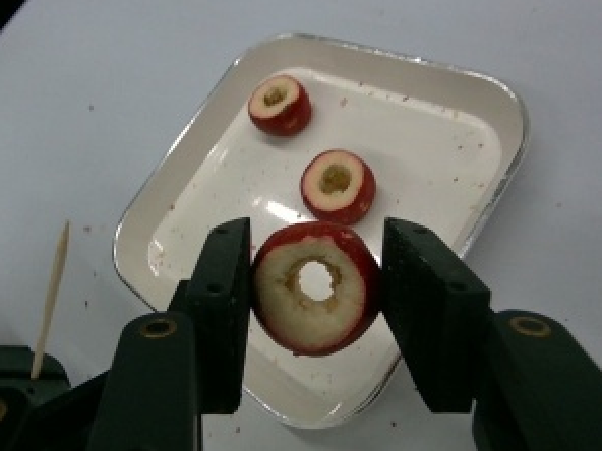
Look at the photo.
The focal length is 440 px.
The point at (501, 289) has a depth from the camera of 15.9 cm.
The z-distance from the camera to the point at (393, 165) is 19.1 cm.
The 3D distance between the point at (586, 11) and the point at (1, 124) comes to 39.3 cm.
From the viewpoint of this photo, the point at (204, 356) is 6.9 cm away.
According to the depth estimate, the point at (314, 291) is 18.0 cm from the camera.
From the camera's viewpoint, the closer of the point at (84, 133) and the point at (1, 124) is the point at (84, 133).
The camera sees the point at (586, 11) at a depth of 19.0 cm.
